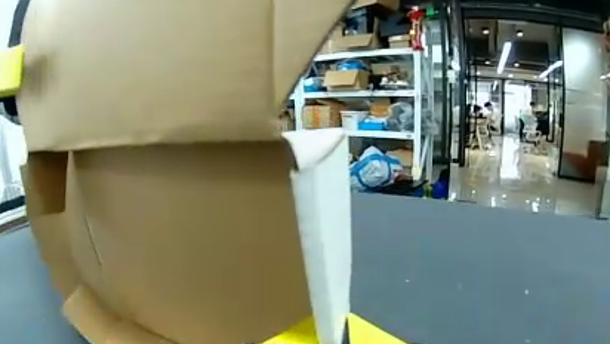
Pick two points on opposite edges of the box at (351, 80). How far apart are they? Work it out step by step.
Real size ~ 38.2 cm
Endpoints: (324, 80), (367, 80)
Apparent size = 367 - 324 = 43 px
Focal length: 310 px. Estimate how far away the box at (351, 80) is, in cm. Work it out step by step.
Distance = focal length * real size / apparent size = 310 * 38.2 / 43 = 275.4 cm
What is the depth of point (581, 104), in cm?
359.7
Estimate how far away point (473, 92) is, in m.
5.131
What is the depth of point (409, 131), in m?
2.530
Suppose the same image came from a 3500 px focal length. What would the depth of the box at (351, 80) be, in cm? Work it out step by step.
Distance = focal length * real size / apparent size = 3500 * 38.2 / 43 = 3109.3 cm
